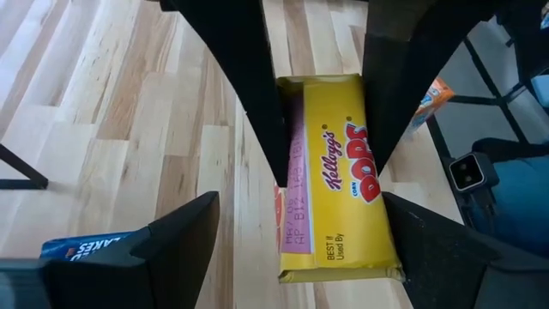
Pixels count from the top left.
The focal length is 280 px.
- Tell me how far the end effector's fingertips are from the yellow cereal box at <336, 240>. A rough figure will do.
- 3 centimeters
